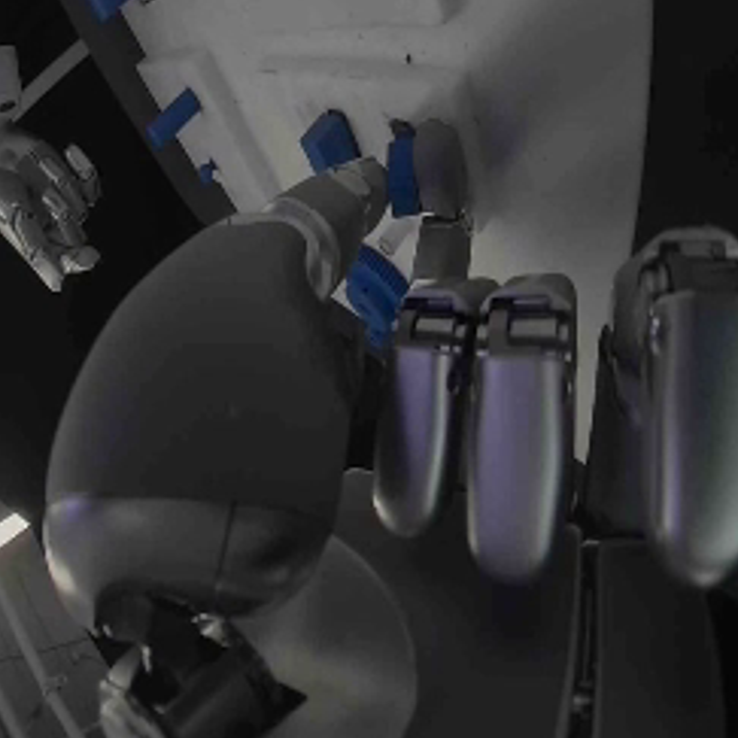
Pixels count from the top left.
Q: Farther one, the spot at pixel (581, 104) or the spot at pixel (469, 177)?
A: The spot at pixel (469, 177).
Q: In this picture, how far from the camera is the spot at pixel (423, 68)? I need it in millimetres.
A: 112 mm.
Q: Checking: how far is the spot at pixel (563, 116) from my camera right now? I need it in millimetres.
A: 95 mm.
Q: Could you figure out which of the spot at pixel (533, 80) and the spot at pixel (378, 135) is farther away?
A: The spot at pixel (378, 135).
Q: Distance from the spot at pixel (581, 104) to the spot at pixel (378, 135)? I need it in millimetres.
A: 78 mm.
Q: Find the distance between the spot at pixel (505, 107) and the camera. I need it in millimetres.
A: 106 mm.
